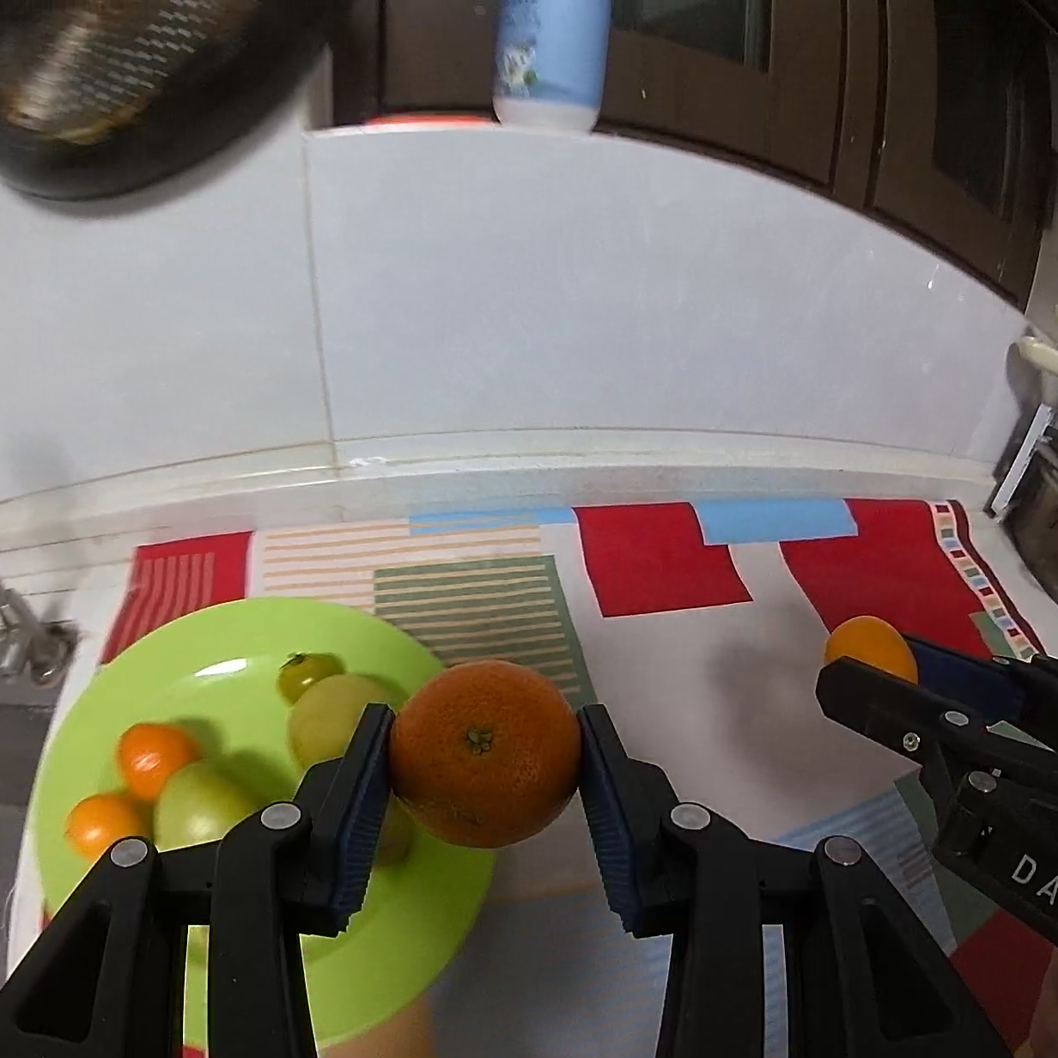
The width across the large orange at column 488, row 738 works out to 3.9 centimeters.
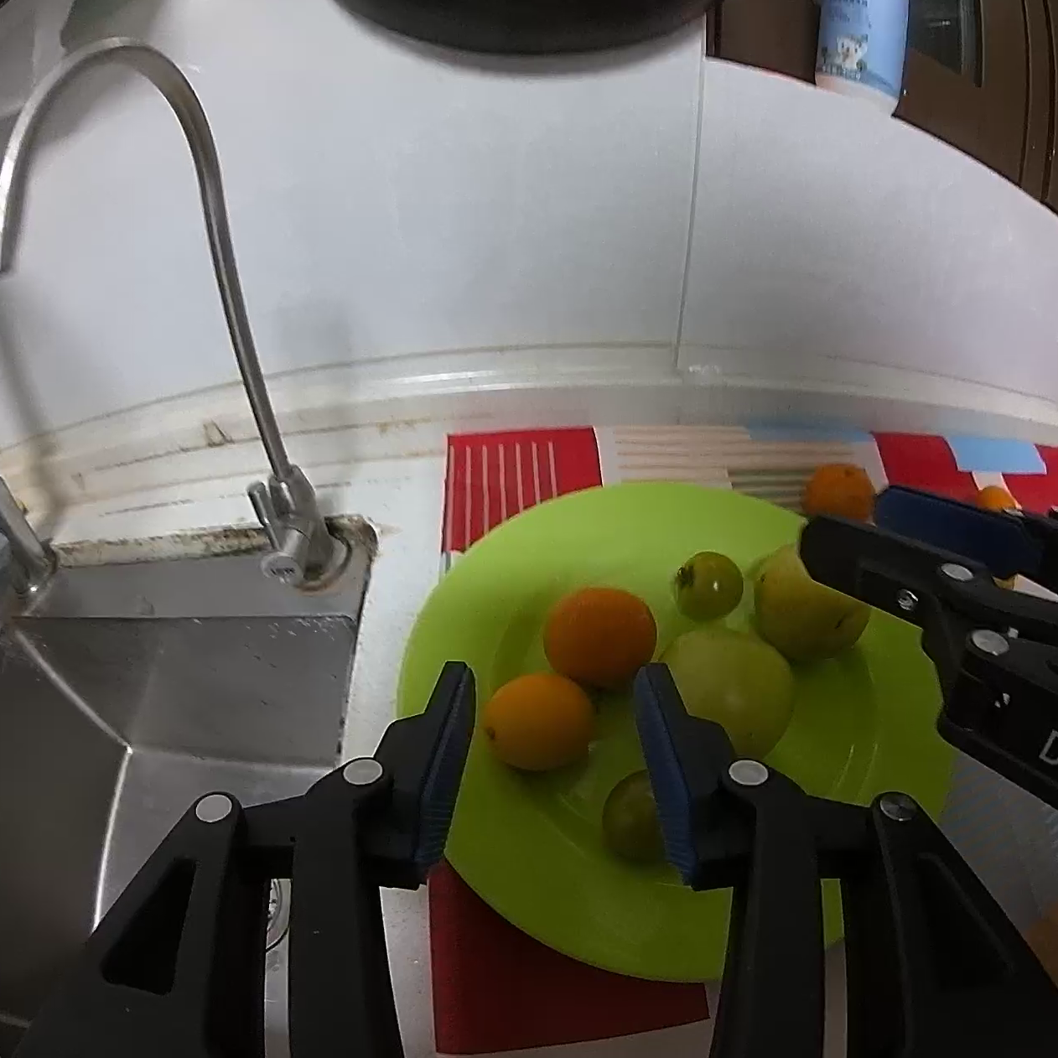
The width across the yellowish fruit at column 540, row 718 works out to 3.5 centimeters.
